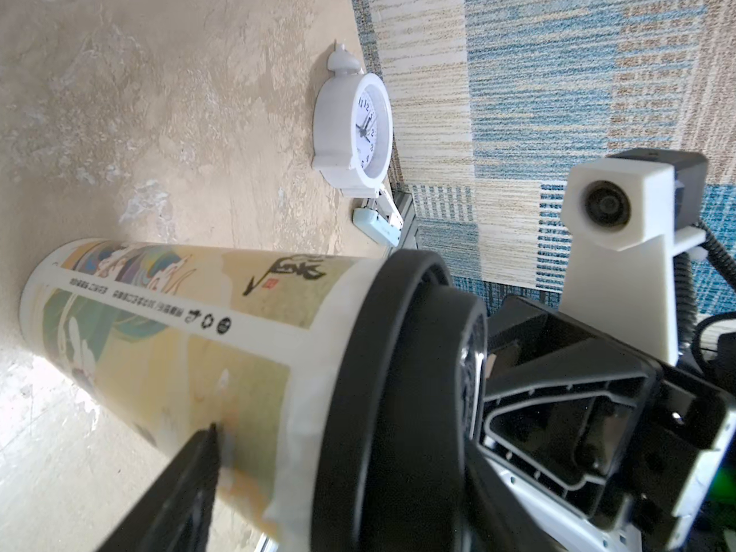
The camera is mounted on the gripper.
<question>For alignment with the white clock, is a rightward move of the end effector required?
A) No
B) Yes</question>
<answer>B) Yes</answer>
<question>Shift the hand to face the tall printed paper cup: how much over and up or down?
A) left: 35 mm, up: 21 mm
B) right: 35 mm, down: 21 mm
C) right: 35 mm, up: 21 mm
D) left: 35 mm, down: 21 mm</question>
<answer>A) left: 35 mm, up: 21 mm</answer>
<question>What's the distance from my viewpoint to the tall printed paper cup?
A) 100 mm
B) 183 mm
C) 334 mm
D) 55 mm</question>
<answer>A) 100 mm</answer>
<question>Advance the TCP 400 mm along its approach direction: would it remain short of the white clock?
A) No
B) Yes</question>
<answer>A) No</answer>
